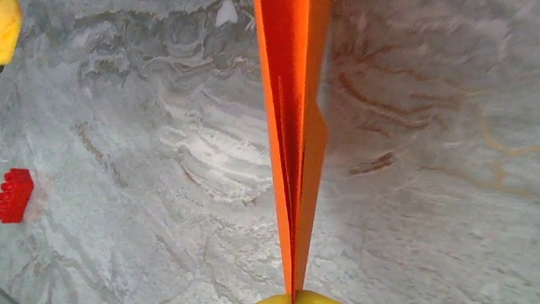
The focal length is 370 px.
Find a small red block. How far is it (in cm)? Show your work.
Location: (14, 195)
Opposite edges: (4, 222), (24, 168)
Size in the image = sqrt((24 - 4)^2 + (222 - 168)^2) = 58 px
Physical size: about 7.1 cm
Depth = focal length * physical size / size in the image = 370 * 7.1 / 58 = 45.3 cm
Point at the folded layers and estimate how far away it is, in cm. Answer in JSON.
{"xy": [292, 89], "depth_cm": 9.0}
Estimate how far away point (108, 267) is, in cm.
31.8
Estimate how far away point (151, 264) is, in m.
0.279
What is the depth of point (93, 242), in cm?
33.7
